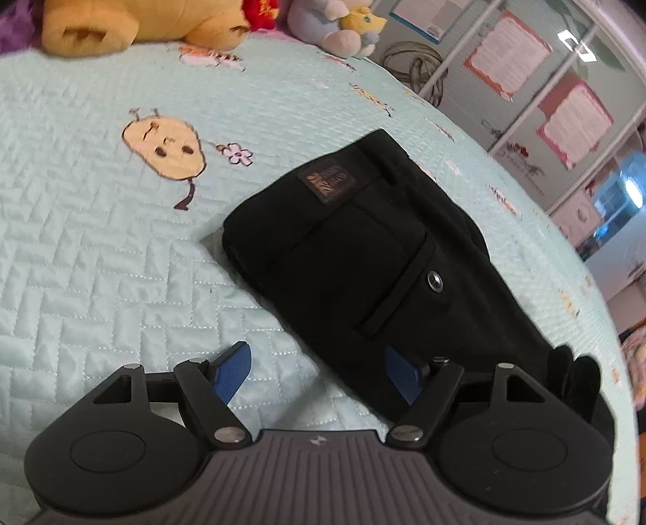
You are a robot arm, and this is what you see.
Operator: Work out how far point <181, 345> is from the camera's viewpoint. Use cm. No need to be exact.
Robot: About 14 cm
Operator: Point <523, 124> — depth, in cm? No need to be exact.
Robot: About 155 cm
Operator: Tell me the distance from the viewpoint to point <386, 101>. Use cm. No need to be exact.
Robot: About 67 cm
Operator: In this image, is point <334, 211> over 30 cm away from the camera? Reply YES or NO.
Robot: NO
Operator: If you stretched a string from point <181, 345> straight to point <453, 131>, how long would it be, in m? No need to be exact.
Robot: About 1.13 m
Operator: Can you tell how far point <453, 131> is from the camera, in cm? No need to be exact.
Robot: About 94 cm
